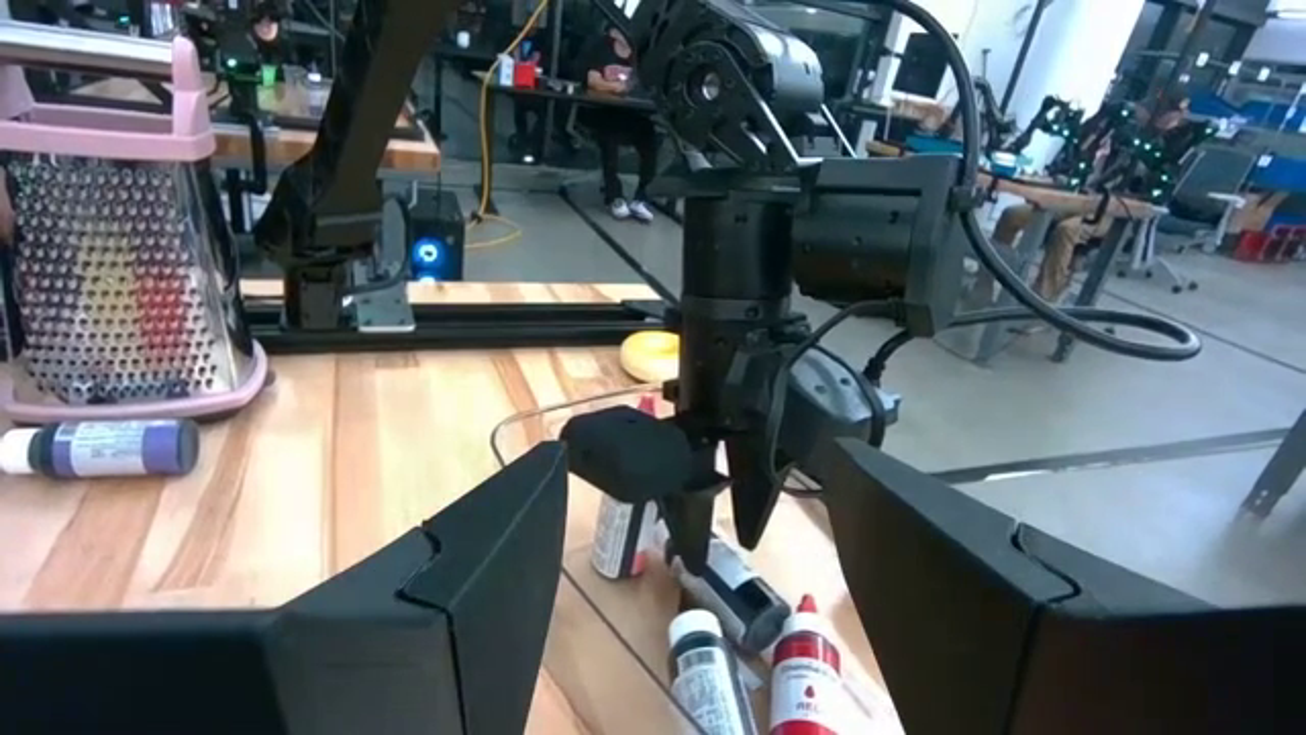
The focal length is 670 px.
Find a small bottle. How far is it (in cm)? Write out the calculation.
Pixel: (84, 448)
Edges: (99, 423), (100, 476)
Size in pixels = √((100 - 99)² + (476 - 423)²) = 53 px
Real size ≈ 3.3 cm
Distance from the camera = focal length × real size / size in pixels = 670 × 3.3 / 53 = 41.7 cm
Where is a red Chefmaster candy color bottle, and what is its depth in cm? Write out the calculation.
Pixel: (805, 676)
Edges: (774, 664), (839, 664)
Size in pixels = 839 - 774 = 65 px
Real size ≈ 3.3 cm
Distance from the camera = focal length × real size / size in pixels = 670 × 3.3 / 65 = 34.0 cm
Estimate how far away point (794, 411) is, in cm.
32.2
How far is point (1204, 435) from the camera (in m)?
2.914
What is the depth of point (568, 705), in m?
0.335
